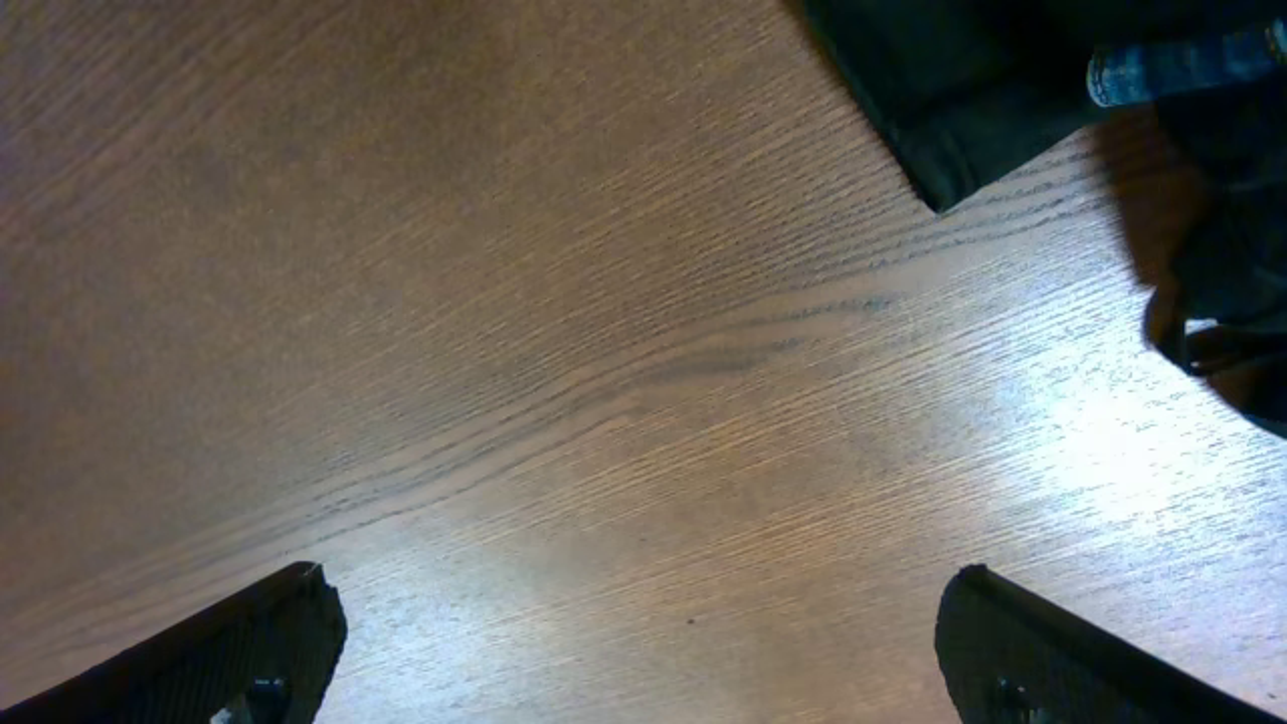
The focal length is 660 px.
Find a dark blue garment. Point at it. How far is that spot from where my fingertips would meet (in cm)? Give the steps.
Where the fingertips would meet: at (636, 599), depth: about 9.5 cm
Dark blue garment: at (1137, 73), depth: about 15.0 cm
Forward = object depth - fingertip depth = 15.0 - 9.5 = 5.5 cm
Right of the fingertips: about 11.6 cm
Down from the fingertips: about -10.1 cm
Distance = sqrt(forward^2 + right^2 + down^2) = sqrt(5.5^2 + 11.6^2 + (-10.1)^2) = 16.3 cm
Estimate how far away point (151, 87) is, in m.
0.229
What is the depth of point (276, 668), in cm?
8.1
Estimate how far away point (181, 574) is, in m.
0.328
